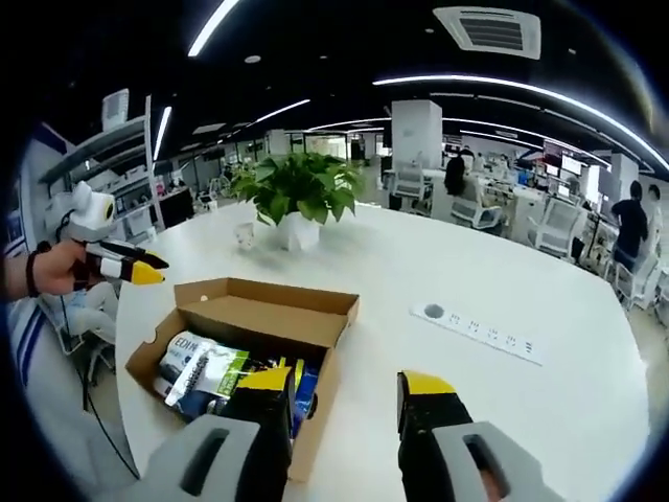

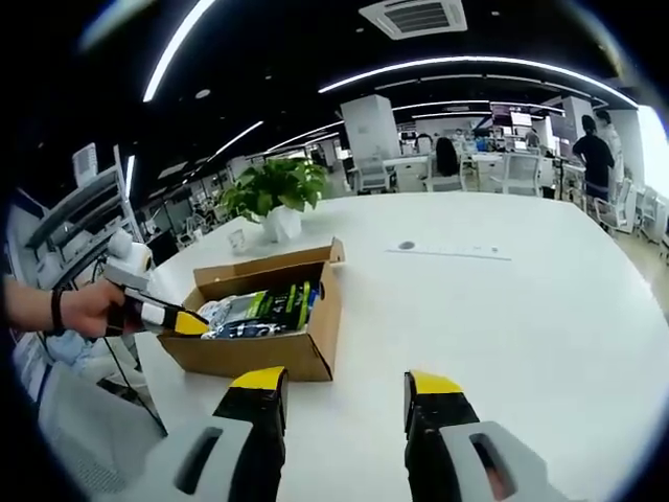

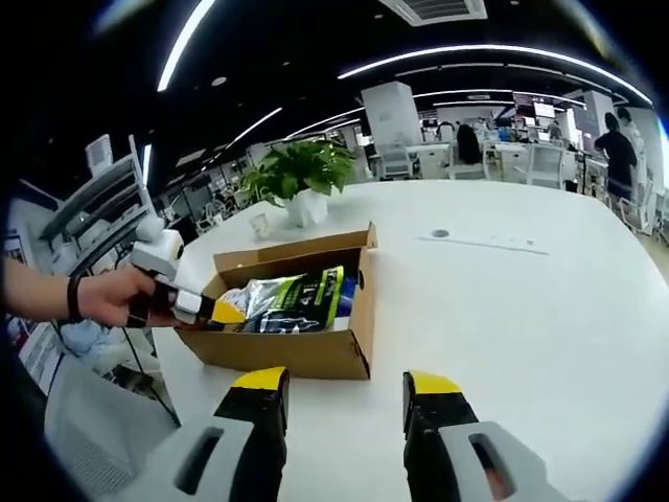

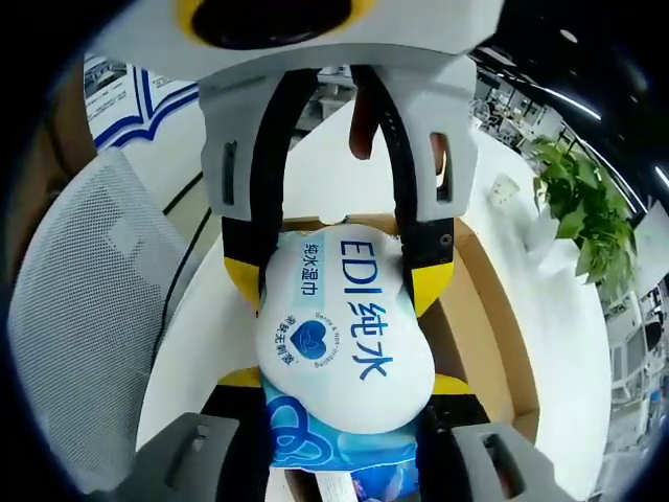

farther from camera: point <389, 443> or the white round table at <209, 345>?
white round table at <209, 345>

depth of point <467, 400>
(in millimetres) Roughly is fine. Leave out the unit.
69

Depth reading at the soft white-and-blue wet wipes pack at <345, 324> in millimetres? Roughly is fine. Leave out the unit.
86

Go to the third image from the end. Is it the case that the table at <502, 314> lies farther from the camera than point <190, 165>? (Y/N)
N.

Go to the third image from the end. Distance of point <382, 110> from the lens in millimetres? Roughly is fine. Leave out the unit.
4489

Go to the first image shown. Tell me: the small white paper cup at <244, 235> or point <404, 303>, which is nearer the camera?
point <404, 303>

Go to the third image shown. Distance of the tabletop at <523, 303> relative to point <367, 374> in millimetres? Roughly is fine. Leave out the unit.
238

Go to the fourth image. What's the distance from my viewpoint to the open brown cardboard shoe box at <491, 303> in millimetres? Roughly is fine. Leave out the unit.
265

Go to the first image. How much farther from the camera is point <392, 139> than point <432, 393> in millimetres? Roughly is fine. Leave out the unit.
4810

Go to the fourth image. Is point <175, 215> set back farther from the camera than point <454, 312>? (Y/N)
Y.

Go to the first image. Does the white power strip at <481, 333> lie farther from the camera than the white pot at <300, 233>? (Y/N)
N.

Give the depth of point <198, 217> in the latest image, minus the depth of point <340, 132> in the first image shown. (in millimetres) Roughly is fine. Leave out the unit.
-3921

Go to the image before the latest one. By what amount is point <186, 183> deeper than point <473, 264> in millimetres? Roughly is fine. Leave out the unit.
4235

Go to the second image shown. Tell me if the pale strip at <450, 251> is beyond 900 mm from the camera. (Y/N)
N.

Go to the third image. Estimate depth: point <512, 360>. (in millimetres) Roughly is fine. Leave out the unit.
181

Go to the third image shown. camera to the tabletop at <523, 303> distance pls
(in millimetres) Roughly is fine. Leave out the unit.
237

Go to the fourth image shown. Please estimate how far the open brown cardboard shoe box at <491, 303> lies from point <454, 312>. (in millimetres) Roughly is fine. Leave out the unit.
127

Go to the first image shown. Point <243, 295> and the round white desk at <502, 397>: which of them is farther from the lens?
point <243, 295>

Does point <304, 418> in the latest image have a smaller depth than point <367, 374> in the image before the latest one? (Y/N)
Y.

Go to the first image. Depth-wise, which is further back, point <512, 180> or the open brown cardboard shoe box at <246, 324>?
point <512, 180>

